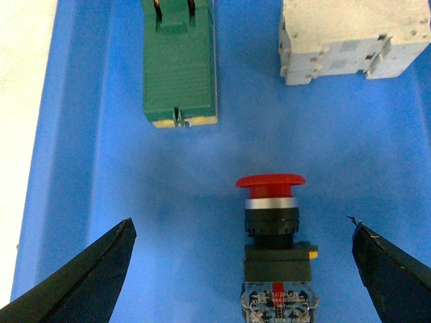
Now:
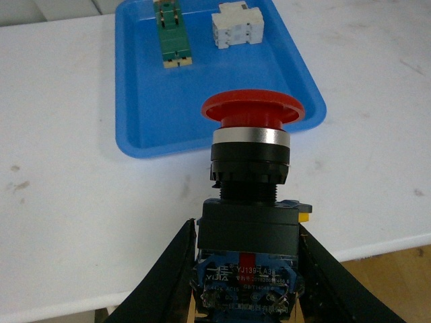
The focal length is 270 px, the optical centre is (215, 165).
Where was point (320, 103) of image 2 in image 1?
out of view
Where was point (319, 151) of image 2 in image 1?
out of view
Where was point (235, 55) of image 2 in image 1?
[323, 109]
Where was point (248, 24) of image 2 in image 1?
[380, 38]
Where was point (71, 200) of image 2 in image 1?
out of view
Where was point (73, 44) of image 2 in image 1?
out of view
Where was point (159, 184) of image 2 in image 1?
out of view
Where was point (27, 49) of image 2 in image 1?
out of view
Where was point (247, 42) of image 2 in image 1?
[361, 72]
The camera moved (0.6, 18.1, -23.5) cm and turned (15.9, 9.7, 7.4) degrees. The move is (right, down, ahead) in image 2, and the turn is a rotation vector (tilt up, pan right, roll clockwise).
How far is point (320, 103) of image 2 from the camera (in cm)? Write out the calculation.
In image 1: out of view, so can't triangulate
Depth ≈ 33.6 cm
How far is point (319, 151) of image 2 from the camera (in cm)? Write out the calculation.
In image 1: out of view, so can't triangulate
Depth ≈ 34.0 cm
